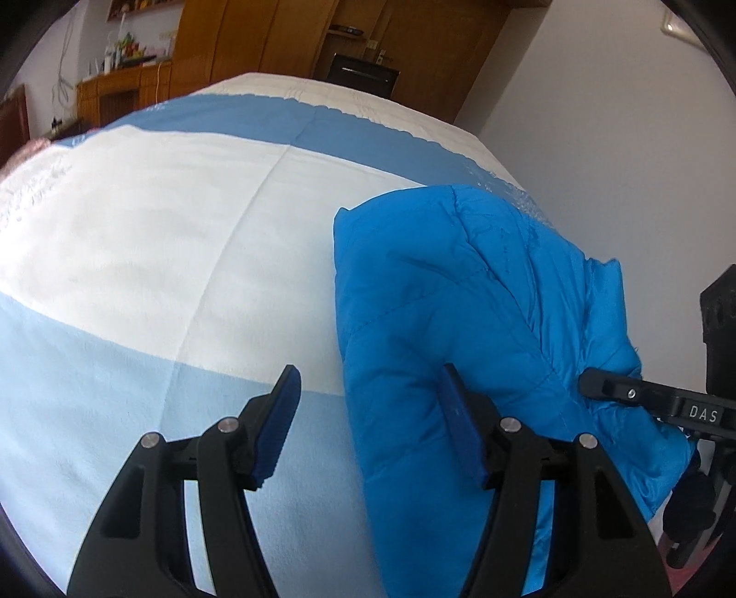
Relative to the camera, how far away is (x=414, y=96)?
2063mm

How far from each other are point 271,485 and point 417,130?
0.795m

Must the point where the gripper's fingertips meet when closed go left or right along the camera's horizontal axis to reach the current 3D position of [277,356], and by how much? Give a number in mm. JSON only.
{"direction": "left", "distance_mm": 59}

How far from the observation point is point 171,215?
0.682ft

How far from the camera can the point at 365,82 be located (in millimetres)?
1414

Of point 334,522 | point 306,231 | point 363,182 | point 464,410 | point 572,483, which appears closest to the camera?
point 572,483

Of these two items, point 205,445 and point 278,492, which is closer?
point 205,445

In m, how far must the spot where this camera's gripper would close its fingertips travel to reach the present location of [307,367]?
0.058

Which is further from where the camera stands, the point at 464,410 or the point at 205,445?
the point at 464,410

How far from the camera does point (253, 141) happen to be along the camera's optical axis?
0.338 meters

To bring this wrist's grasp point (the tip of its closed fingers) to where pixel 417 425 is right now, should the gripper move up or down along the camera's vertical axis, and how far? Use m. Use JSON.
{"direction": "down", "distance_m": 0.023}

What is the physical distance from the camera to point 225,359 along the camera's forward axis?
6.11 inches

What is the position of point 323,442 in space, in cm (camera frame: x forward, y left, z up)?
(14.2, 2.6, -7.9)

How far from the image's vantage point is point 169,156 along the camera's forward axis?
0.860 ft

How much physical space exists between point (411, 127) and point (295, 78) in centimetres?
50.7

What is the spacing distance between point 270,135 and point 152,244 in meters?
0.281

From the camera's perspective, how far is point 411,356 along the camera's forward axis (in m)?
0.144

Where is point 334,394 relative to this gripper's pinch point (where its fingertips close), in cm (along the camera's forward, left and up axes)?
(3.6, 2.2, -2.3)

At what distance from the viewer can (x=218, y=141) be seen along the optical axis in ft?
1.030

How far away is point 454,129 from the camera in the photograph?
91.5 centimetres

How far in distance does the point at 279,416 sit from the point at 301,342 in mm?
92

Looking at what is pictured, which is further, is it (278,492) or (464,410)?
(278,492)

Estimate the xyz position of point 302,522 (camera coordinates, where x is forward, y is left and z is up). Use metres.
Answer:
(0.109, 0.035, -0.114)

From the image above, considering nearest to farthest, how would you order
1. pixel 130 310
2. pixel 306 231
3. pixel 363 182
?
pixel 130 310 → pixel 306 231 → pixel 363 182

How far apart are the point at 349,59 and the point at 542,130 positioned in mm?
1270

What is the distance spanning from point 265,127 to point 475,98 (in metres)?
2.426

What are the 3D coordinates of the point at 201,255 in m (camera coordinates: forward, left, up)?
(0.194, 0.135, 0.035)
